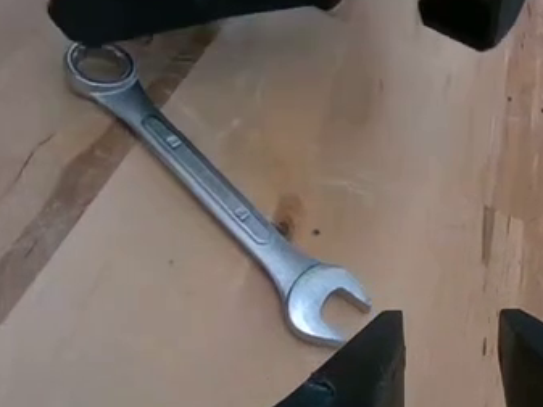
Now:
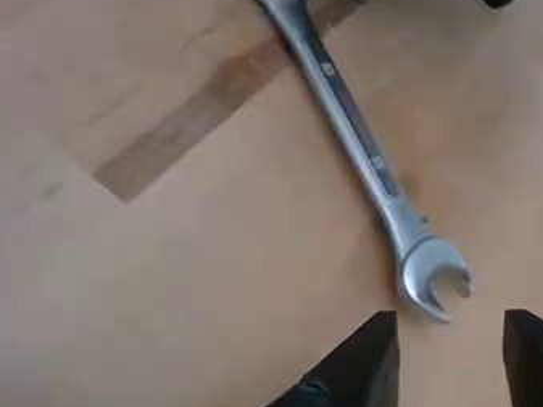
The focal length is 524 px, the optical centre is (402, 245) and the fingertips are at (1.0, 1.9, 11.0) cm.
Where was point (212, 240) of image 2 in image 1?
[96, 330]
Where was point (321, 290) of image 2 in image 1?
[216, 345]
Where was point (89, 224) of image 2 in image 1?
out of view
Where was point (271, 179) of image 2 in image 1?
[141, 255]
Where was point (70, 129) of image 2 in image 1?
out of view
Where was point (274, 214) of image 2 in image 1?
[152, 287]
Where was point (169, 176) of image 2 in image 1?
[38, 285]
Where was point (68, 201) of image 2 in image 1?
out of view
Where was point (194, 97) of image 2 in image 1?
[47, 203]
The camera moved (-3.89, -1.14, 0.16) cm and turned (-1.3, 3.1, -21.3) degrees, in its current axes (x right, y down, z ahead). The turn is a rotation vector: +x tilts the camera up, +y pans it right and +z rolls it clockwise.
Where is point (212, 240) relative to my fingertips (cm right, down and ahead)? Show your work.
In image 1: (96, 330)
Lens distortion: small
Corrected for the turn = (96, 330) rotated by (1.3, -3.1, 21.3) degrees = (49, 195)
Parallax in x = 49 - 212 = -163 px
Pixels from centre = 49 - 402 = -353 px
Depth = (focal length * move right - pixels from centre * move ahead) / parallax = (524 * (-3.89) - (-353) * 0.16) / (-163) = (-2038.36 - (-56.48)) / (-163) = -1981.88 / (-163) = 12.2 cm
Right of the camera = (x - centre x) * depth / focal length = (212 - 402) * 12.2 / 524 = -4.4 cm
Down from the camera = (y - centre y) * depth / focal length = (240 - 245) * 12.2 / 524 = -0.1 cm
Offset = (right, down, depth) - fingertips = (-4.4, -0.1, 12.2) - (1.0, 1.9, 11.0) = (-5.4, -2.0, 1.2) cm
Would closing now pinch that exact spot? no
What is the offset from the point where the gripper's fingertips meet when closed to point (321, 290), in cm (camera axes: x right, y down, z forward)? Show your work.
In image 1: (216, 345)
Lens distortion: small
Corrected for the turn = (216, 345) rotated by (1.3, -3.1, 21.3) degrees = (162, 254)
Parallax in x = 162 - 321 = -159 px
Pixels from centre = 162 - 402 = -240 px
Depth = (focal length * move right - pixels from centre * move ahead) / parallax = (524 * (-3.89) - (-240) * 0.16) / (-159) = (-2038.36 - (-38.4)) / (-159) = -1999.96 / (-159) = 12.6 cm
Right of the camera = (x - centre x) * depth / focal length = (321 - 402) * 12.6 / 524 = -1.9 cm
Down from the camera = (y - centre y) * depth / focal length = (290 - 245) * 12.6 / 524 = 1.1 cm
Offset = (right, down, depth) - fingertips = (-1.9, 1.1, 12.6) - (1.0, 1.9, 11.0) = (-2.9, -0.8, 1.6) cm
Would closing now pinch that exact spot? no
